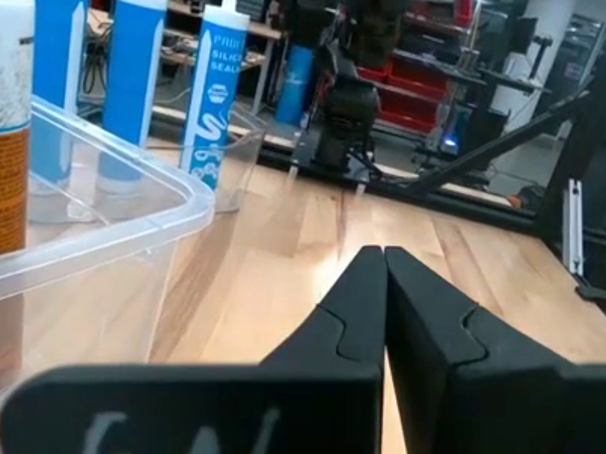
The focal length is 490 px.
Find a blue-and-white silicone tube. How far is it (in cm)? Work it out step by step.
Pixel: (220, 55)
Edge pixels: (193, 87), (233, 94)
Apparent size = √((233 - 193)² + (94 - 87)²) = 41 px
Real size ≈ 4.2 cm
Distance = focal length × real size / apparent size = 490 × 4.2 / 41 = 50.2 cm
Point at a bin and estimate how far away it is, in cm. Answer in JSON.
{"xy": [73, 272], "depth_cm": 16.8}
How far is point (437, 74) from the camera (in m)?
4.729
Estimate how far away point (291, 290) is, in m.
0.437
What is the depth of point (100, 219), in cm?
26.3
